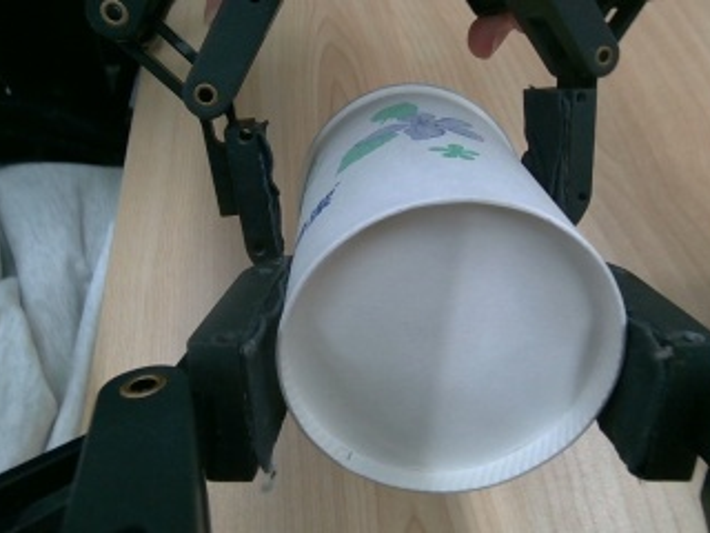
(1) Say the depth of the flowered paper cup located at (x=444, y=323).
1: 14.8 cm
2: 1.8 cm
3: 3.6 cm
4: 7.3 cm
Solution: 4
(2) The point at (x=342, y=152) is how far from the camera?
1: 9.4 cm
2: 4.5 cm
Solution: 1
(3) How far away does the point at (x=156, y=92) sit from the point where this was shot?
1: 69.2 cm
2: 32.0 cm
3: 14.8 cm
Solution: 2
(4) Can you tell how far the point at (x=609, y=320) is from the camera?
1: 7.0 cm
2: 3.4 cm
Solution: 1
(5) Which one's further back, the point at (x=318, y=474) or the point at (x=227, y=252)?
1: the point at (x=227, y=252)
2: the point at (x=318, y=474)
Solution: 1
(6) Say the depth of the point at (x=78, y=385).
1: 22.0 cm
2: 33.1 cm
Solution: 1
(7) Between the flowered paper cup located at (x=444, y=323) and the point at (x=318, y=474), what's the distance?
1: 27.5 cm
2: 13.1 cm
Solution: 2
